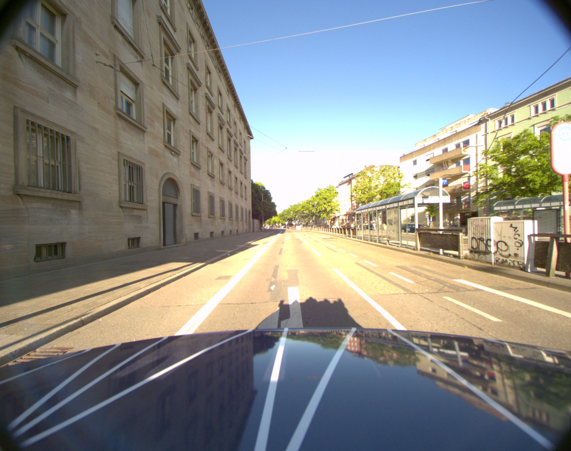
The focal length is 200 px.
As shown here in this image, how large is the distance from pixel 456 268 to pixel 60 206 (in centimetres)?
1322

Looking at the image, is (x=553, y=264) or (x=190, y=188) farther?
(x=190, y=188)

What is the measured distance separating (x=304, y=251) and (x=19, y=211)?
11.2 meters

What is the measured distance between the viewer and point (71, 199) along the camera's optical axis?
684 centimetres

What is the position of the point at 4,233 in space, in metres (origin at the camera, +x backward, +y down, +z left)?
(-5.27, 0.15, 7.41)

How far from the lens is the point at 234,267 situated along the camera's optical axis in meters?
8.31

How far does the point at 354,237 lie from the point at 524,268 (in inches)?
648

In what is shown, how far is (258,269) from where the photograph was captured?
784 centimetres

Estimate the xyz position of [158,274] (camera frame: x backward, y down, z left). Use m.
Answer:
(-6.87, 1.60, 4.37)

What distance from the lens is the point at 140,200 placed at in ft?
33.3

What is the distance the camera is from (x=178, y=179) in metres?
13.7

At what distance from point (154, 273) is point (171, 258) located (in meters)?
2.92

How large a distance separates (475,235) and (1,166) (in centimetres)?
1380

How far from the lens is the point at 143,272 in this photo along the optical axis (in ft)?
23.3

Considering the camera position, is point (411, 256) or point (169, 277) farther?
point (411, 256)

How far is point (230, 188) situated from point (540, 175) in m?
31.3

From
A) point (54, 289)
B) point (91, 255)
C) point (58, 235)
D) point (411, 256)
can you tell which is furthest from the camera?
point (411, 256)

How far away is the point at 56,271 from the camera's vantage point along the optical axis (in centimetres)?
642

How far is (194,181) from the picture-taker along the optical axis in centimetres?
1617

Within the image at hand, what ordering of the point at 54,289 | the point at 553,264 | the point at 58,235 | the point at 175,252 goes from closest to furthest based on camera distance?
the point at 553,264
the point at 54,289
the point at 58,235
the point at 175,252

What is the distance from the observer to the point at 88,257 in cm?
750

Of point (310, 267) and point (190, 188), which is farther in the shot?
point (190, 188)

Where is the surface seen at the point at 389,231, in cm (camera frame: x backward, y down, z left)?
(-1192, 22, -614)
